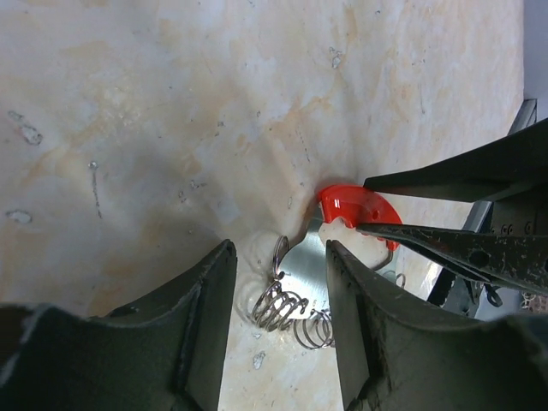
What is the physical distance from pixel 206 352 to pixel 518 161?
14.5cm

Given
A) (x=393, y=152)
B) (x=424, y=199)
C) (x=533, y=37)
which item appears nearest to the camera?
(x=393, y=152)

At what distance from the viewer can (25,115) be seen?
95 millimetres

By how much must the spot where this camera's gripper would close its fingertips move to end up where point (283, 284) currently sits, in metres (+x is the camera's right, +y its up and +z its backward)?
(0.002, -0.024, -0.033)

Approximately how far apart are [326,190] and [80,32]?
0.440 feet

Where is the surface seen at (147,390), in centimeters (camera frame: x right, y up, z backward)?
(-2.4, -3.4, -6.1)

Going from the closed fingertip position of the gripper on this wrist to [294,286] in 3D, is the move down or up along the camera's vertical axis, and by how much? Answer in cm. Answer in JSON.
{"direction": "down", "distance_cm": 2.6}

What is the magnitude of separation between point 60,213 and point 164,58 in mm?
65

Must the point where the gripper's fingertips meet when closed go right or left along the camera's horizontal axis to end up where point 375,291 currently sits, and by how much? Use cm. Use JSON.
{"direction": "right", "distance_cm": 2.5}

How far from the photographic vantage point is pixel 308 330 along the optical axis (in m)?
0.205

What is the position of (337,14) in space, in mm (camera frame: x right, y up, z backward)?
(33, 107, -186)

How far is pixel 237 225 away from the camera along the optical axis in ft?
0.508

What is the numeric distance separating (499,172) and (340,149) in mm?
85

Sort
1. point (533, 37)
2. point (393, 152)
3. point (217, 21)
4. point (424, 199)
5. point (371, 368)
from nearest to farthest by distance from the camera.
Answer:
point (371, 368)
point (217, 21)
point (393, 152)
point (424, 199)
point (533, 37)

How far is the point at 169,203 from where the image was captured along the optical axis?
13.0cm

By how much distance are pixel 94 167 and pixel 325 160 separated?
124 mm

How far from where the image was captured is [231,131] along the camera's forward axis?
0.146 meters

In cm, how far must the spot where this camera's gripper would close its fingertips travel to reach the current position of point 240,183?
3.5

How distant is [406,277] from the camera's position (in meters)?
0.298

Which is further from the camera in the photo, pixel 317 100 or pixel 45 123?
pixel 317 100

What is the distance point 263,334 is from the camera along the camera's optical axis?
17.6 centimetres

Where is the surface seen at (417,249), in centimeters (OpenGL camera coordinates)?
(8.6, -2.7, -20.6)

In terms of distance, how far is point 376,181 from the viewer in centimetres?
20.3

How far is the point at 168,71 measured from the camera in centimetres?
12.2

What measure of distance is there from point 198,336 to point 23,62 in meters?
0.090

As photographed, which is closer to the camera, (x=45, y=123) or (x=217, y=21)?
(x=45, y=123)
